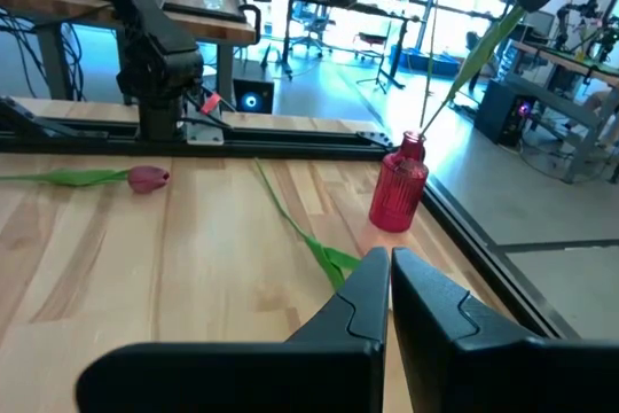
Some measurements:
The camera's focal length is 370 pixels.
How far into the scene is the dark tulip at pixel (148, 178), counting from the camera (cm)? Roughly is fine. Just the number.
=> 44
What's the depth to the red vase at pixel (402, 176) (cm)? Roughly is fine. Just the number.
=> 46
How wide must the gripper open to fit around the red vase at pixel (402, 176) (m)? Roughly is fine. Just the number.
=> 0.06
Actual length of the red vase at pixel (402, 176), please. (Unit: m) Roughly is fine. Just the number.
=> 0.13
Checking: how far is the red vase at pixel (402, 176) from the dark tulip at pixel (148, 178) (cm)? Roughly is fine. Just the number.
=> 30
